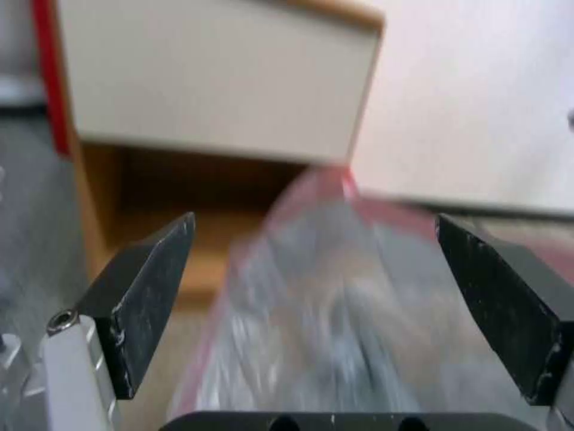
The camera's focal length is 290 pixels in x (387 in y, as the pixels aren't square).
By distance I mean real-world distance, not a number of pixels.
* **point-to-point distance pixel (311, 56)–pixel (484, 205):** 1.02 metres.
* **range to pixel (311, 56):** 0.37 metres.
* **camera-to-pixel (278, 36) distance:** 0.35 metres.
* **pixel (167, 139) z distance from camera:** 0.36 metres.
* **pixel (484, 205) depth (from camera):** 1.09 metres.
* **pixel (473, 160) distance from viewpoint:** 0.98 metres.
* **distance from camera to pixel (502, 158):** 1.01 metres.
